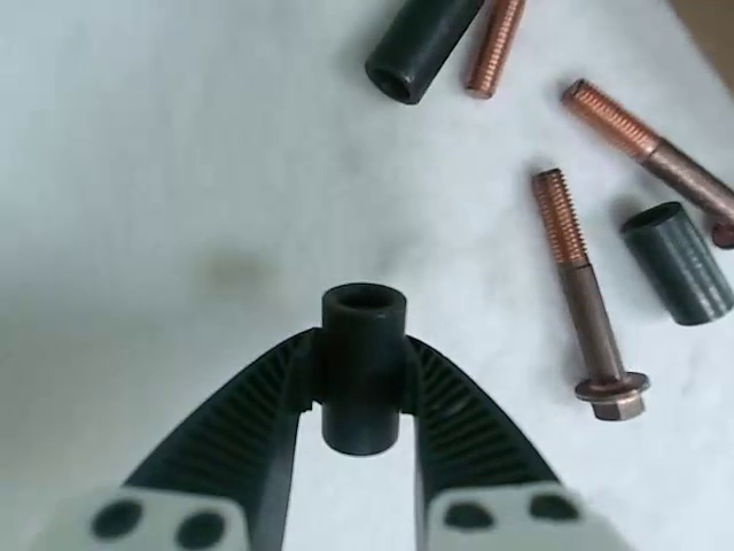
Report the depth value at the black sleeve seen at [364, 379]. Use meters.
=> 0.120 m
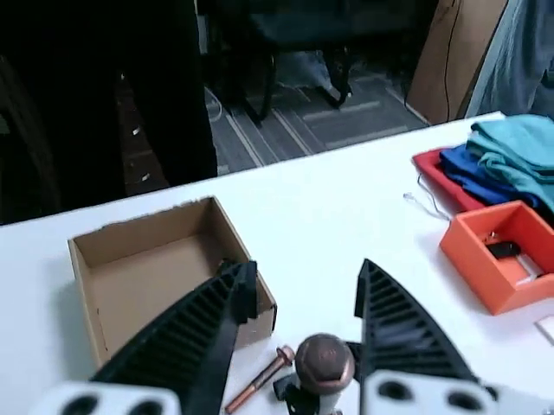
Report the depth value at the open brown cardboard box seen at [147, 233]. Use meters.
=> 0.437 m
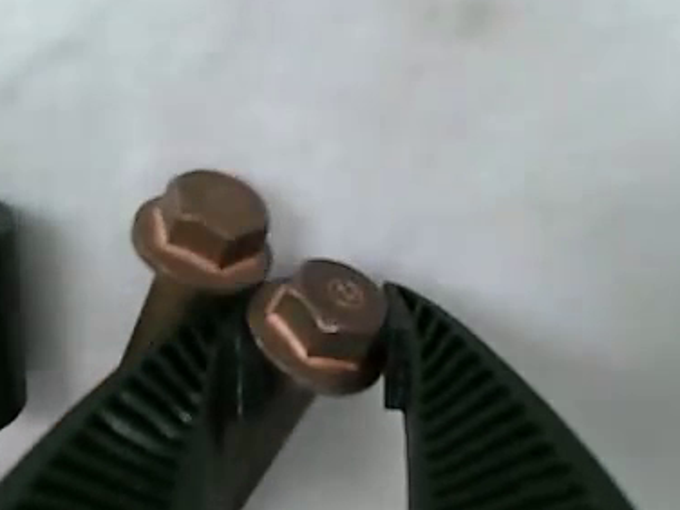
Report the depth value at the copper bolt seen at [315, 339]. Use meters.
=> 0.118 m
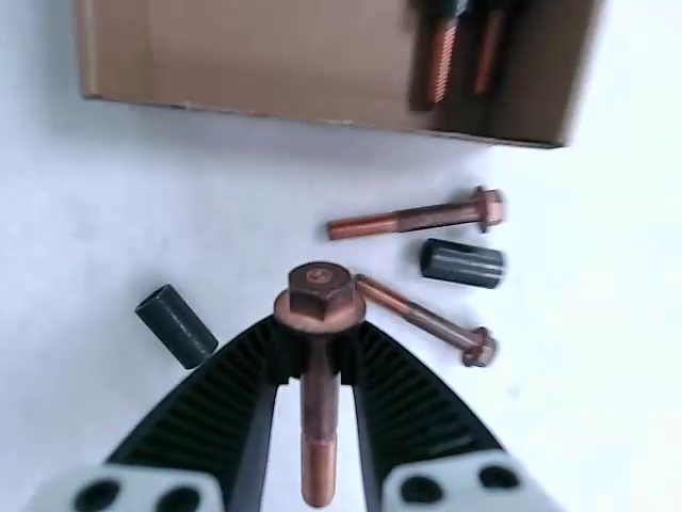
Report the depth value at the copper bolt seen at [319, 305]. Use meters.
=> 0.117 m
